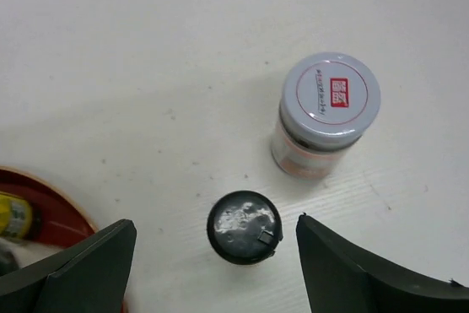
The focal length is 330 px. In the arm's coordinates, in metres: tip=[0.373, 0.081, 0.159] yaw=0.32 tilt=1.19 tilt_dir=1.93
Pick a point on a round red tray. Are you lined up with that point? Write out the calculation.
Round red tray: pixel (67, 225)
Where the gripper would land if lowered straight down: (222, 236)
Error right in the picture: about -0.145 m
Error up in the picture: about 0.027 m
Picture right, in the arm's axes = (cos(yaw), sin(yaw)) = (cos(0.32), sin(0.32)) = (0.949, 0.315)
Picture up, in the arm's axes = (-sin(yaw), cos(yaw)) = (-0.315, 0.949)
Move = error right * picture right + error up * picture up = -0.145 * (0.949, 0.315) + 0.027 * (-0.315, 0.949) = (-0.146, -0.020) m
Target = tip + move = (0.373, 0.081) + (-0.146, -0.020) = (0.227, 0.061) m
Length of the move = sqrt((-0.146)^2 + (-0.020)^2) = 0.147 m
Lined up (within 0.02 m)? 0.147 >= 0.02, so no
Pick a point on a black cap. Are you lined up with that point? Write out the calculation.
Black cap: pixel (244, 219)
Where the gripper would land if lowered straight down: (222, 236)
Error right in the picture: about 0.012 m
Error up in the picture: about 0.009 m
Picture right, in the arm's axes = (cos(yaw), sin(yaw)) = (cos(0.32), sin(0.32)) = (0.949, 0.315)
Picture up, in the arm's axes = (-sin(yaw), cos(yaw)) = (-0.315, 0.949)
Move = error right * picture right + error up * picture up = 0.012 * (0.949, 0.315) + 0.009 * (-0.315, 0.949) = (0.009, 0.012) m
Target = tip + move = (0.373, 0.081) + (0.009, 0.012) = (0.382, 0.093) m
Length of the move = sqrt(0.009^2 + 0.012^2) = 0.015 m
Lined up (within 0.02 m)? 0.015 < 0.02, so yes
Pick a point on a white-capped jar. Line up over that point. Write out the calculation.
White-capped jar: pixel (330, 101)
Where the gripper would land if lowered straight down: (222, 236)
Error right in the picture: about 0.068 m
Error up in the picture: about 0.084 m
Picture right, in the arm's axes = (cos(yaw), sin(yaw)) = (cos(0.32), sin(0.32)) = (0.949, 0.315)
Picture up, in the arm's axes = (-sin(yaw), cos(yaw)) = (-0.315, 0.949)
Move = error right * picture right + error up * picture up = 0.068 * (0.949, 0.315) + 0.084 * (-0.315, 0.949) = (0.038, 0.101) m
Target = tip + move = (0.373, 0.081) + (0.038, 0.101) = (0.411, 0.182) m
Length of the move = sqrt(0.038^2 + 0.101^2) = 0.108 m
Already lined up (within 0.02 m)? 0.108 >= 0.02, so no
